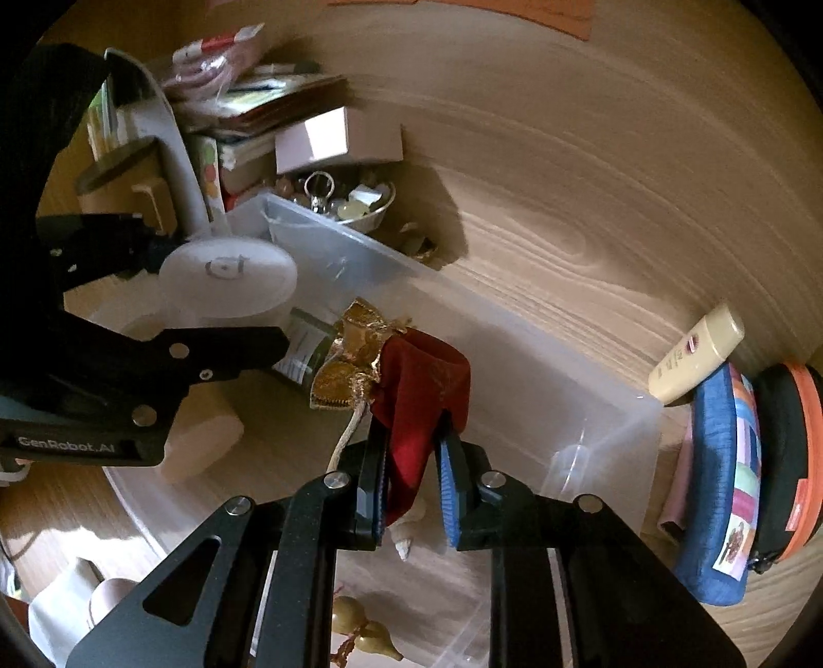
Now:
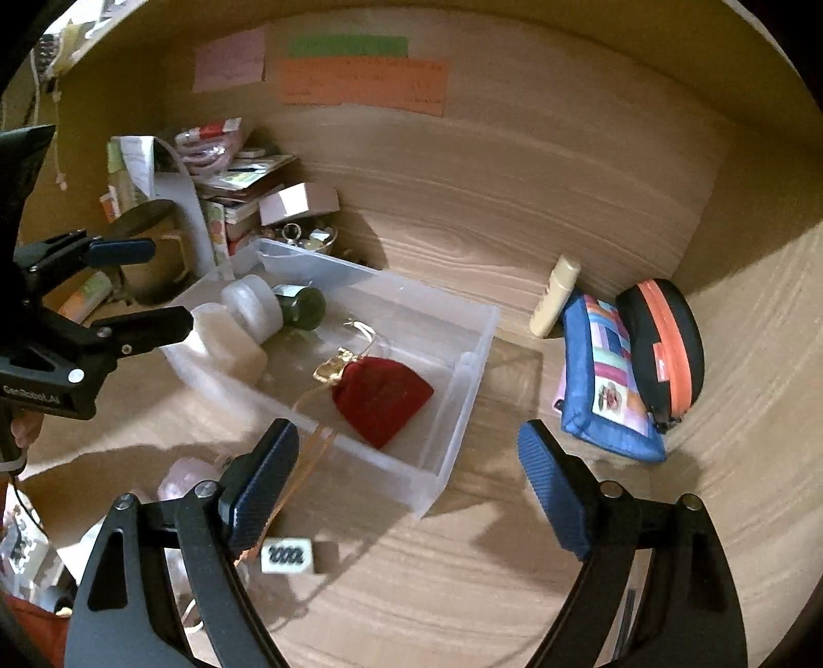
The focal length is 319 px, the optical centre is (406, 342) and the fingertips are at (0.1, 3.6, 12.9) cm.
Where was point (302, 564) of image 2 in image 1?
out of view
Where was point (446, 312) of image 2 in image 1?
[564, 381]
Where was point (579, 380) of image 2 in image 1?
[714, 519]
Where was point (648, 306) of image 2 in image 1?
[804, 417]
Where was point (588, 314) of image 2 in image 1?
[734, 400]
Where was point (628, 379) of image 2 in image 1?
[754, 512]
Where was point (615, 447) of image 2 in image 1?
[711, 600]
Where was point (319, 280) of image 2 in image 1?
[357, 268]
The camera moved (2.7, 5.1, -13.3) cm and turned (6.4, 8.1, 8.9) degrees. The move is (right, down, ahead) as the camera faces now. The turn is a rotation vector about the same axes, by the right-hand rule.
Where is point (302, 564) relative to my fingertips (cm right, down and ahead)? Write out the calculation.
Match in image 1: out of view, so can't triangulate
Estimated depth: about 15.4 cm
Right of the camera: about -6.5 cm
Down from the camera: about 13.8 cm
Offset = (right, down, depth) - fingertips = (-6.5, 13.8, 15.4) - (0.1, 3.6, 12.9) = (-6.6, 10.2, 2.5) cm
Between the fingers? no
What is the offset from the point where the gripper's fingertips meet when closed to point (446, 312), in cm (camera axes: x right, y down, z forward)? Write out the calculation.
Match in image 1: (564, 381)
Lens distortion: small
With the camera's turn undone = (564, 381) rotated by (-6.4, -8.1, -8.9) degrees = (520, 394)
Disparity in y = 394 - 312 = 82 px
Pixels from centre = 394 - 342 = 52 px
Depth = (focal length * move down - pixels from centre * move ahead) / disparity = (319 * 5.1 - 52 * (-13.3)) / 82 = (1626.9 - (-691.6)) / 82 = 2318.5 / 82 = 28.3 cm
Right of the camera = (x - centre x) * depth / focal length = (446 - 406) * 28.3 / 319 = 3.5 cm
Down from the camera = (y - centre y) * depth / focal length = (312 - 342) * 28.3 / 319 = -2.7 cm
Offset = (right, down, depth) - fingertips = (3.5, -2.7, 28.3) - (0.1, 3.6, 12.9) = (3.4, -6.3, 15.4) cm
Between the fingers? no
